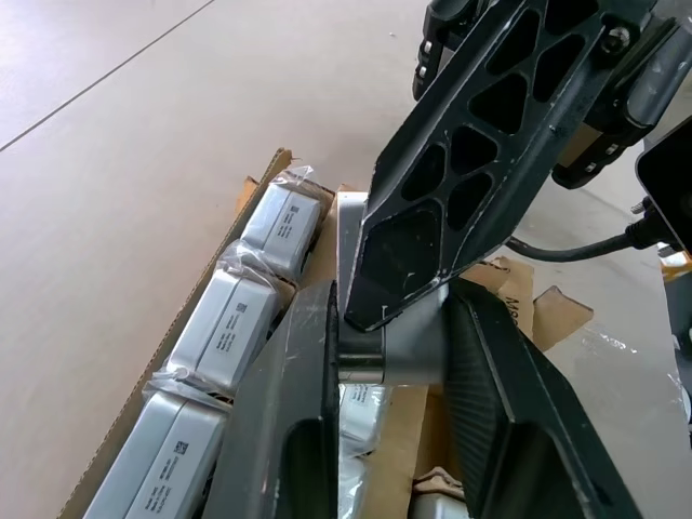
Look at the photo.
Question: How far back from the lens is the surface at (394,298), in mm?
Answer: 78 mm.

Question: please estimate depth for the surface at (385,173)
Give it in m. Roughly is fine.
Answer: 0.08 m.

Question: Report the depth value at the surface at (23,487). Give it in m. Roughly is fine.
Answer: 0.14 m.

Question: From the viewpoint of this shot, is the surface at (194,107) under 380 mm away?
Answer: Yes.

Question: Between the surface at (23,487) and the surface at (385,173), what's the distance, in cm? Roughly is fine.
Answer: 15 cm.

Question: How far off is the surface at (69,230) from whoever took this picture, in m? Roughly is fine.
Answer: 0.18 m.

